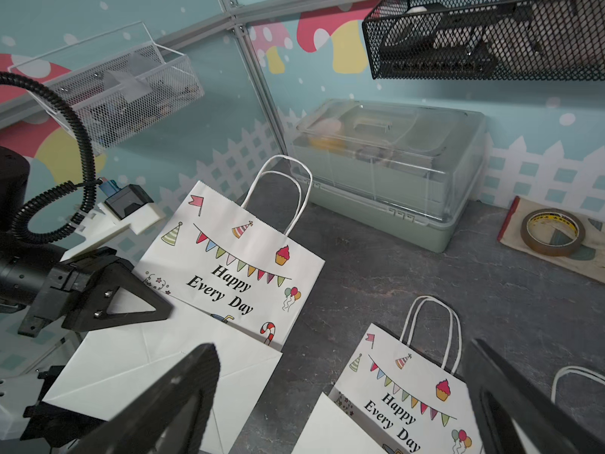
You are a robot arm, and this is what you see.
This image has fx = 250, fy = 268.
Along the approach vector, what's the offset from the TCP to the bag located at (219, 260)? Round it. 20 centimeters
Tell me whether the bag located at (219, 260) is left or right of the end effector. left
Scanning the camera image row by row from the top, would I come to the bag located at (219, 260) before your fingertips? yes
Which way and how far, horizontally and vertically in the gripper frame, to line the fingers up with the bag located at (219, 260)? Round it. left: 15 centimeters and down: 10 centimeters
